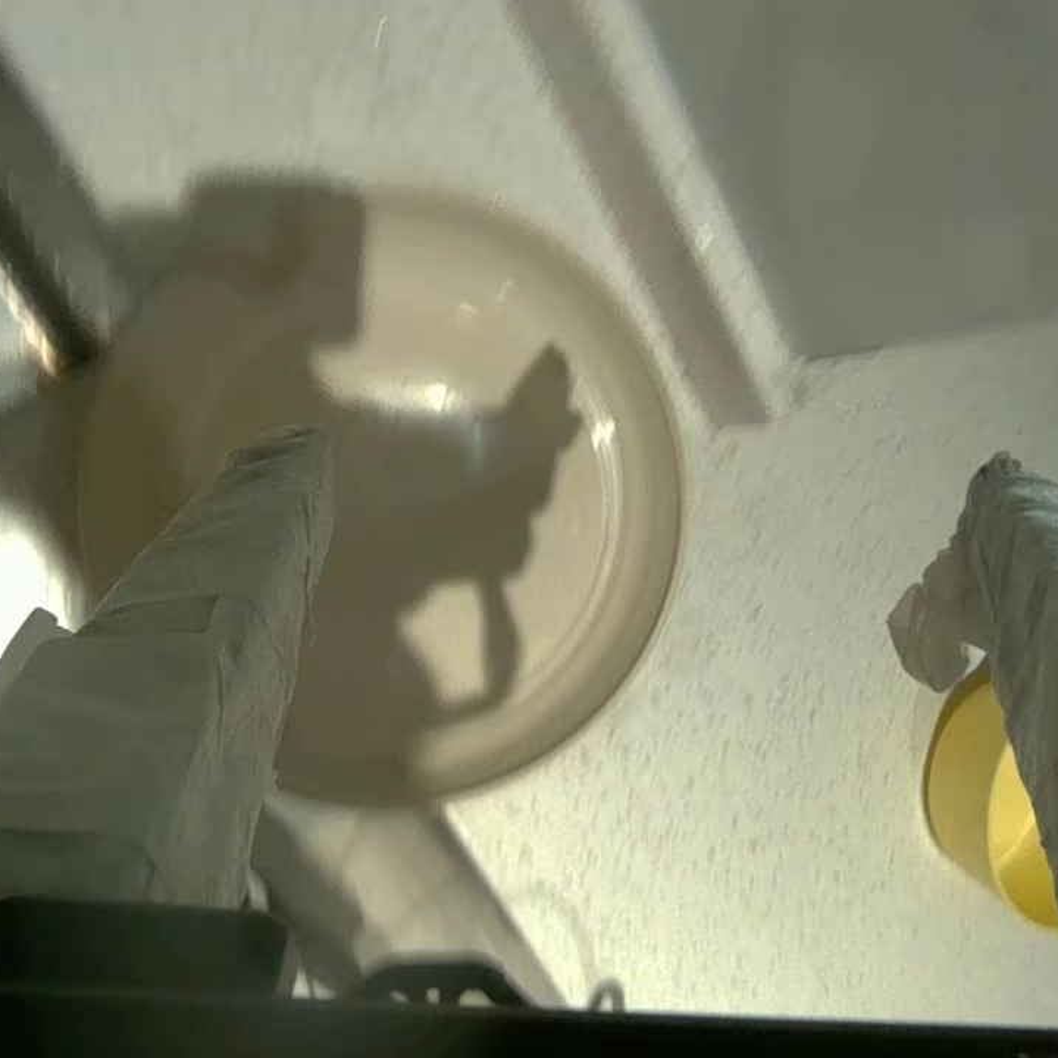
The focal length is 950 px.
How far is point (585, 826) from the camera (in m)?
0.373
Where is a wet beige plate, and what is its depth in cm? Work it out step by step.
Pixel: (432, 340)
Edges: (190, 269), (600, 705)
Apparent size = sqrt((600 - 190)**2 + (705 - 269)**2) = 598 px
Real size ~ 21.1 cm
Depth = focal length * real size / apparent size = 950 * 21.1 / 598 = 33.5 cm
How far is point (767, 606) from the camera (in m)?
0.404
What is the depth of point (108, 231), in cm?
30.9
